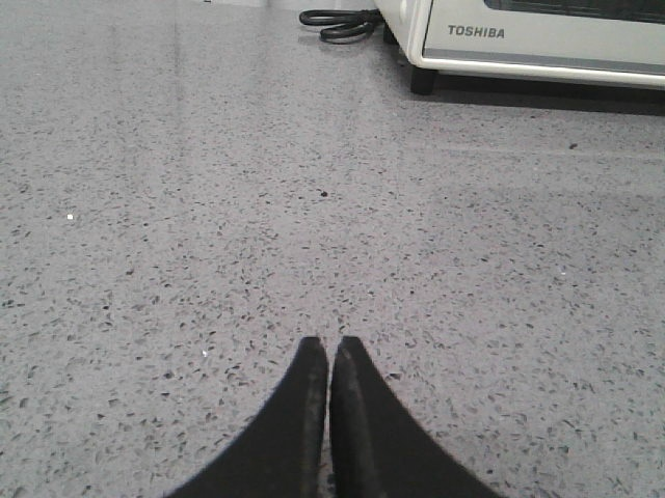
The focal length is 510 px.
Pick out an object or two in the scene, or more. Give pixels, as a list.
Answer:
- black cable [339, 20]

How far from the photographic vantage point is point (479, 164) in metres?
0.303

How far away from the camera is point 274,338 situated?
17.8 cm

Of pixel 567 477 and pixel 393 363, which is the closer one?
pixel 567 477

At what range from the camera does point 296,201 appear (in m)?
0.251

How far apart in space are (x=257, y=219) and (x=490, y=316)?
0.110m

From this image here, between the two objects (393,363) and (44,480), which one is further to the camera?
(393,363)

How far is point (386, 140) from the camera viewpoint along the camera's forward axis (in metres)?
0.318

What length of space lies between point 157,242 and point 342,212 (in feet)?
0.280

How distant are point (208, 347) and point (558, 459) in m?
0.113

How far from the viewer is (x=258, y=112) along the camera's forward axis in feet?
1.106

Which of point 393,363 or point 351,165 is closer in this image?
point 393,363

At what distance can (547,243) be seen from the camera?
24.1 cm

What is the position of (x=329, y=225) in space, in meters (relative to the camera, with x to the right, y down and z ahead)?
(-0.002, -0.001, 0.237)

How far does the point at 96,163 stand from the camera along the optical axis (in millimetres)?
263

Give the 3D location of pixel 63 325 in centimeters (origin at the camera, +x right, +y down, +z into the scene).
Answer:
(-9.1, 3.3, 17.4)

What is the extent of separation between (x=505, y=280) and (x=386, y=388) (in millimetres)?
141

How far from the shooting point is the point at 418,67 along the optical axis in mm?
376
